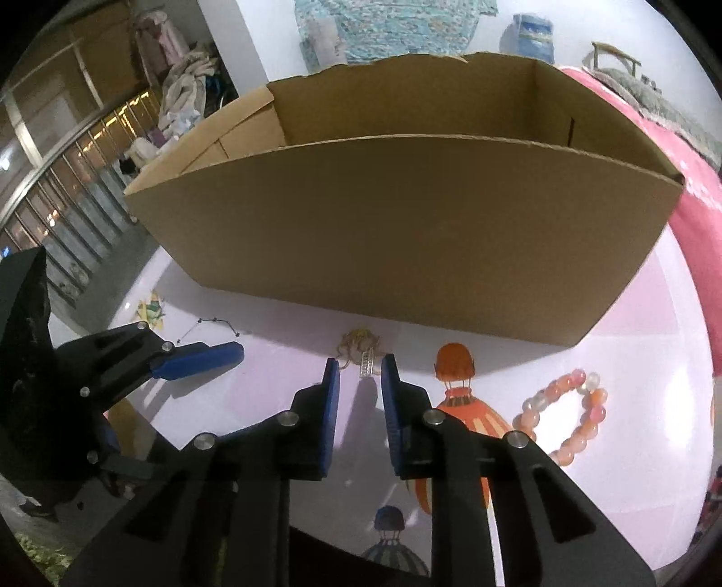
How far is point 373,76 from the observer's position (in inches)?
8.24

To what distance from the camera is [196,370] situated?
0.472 ft

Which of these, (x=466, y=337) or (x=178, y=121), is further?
(x=178, y=121)

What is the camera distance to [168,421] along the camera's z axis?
155 millimetres

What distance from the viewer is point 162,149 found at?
3.568 ft

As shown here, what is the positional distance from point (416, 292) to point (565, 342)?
0.294ft

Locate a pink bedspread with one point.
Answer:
(695, 180)

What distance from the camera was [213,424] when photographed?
0.486ft

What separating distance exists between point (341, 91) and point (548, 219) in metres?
0.264

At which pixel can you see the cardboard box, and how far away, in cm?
[406,235], 9.5 cm

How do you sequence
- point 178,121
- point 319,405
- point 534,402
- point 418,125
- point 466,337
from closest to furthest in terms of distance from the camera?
point 319,405 < point 534,402 < point 466,337 < point 418,125 < point 178,121

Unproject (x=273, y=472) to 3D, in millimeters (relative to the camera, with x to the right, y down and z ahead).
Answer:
(-21, 44, 57)

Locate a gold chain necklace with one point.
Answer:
(361,350)

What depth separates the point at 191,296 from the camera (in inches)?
8.68

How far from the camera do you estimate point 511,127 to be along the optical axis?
0.203 m

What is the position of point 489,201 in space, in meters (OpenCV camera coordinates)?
(0.038, -0.028, 0.070)

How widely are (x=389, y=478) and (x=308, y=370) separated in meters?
0.076

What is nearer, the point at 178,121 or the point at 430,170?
the point at 430,170

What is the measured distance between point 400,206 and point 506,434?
78 millimetres

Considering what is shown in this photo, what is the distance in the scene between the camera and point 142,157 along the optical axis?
1.096 m
